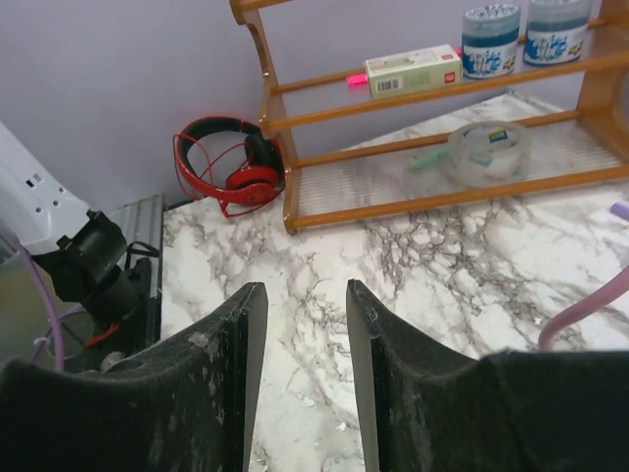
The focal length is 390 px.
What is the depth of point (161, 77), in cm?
63.1
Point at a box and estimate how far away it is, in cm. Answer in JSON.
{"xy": [413, 71], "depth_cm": 46.8}
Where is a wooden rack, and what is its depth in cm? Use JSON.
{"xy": [423, 147], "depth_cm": 65.3}
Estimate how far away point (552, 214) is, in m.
0.49
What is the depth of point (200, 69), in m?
0.64
